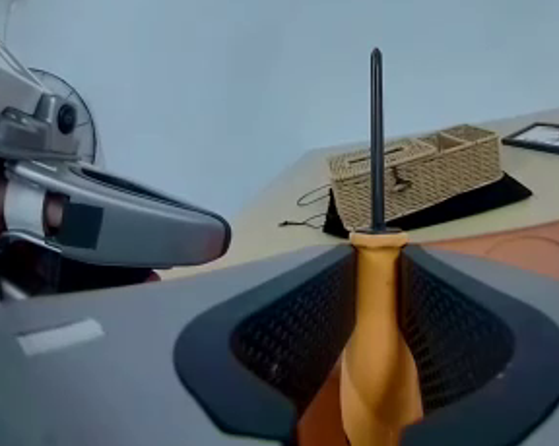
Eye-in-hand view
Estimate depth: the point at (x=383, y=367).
12 cm.

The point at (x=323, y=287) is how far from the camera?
10 cm.

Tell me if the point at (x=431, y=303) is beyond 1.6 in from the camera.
Yes.

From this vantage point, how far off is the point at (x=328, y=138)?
98 cm.

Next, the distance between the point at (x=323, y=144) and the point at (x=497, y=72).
64 cm.

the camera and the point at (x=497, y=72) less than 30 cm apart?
No.

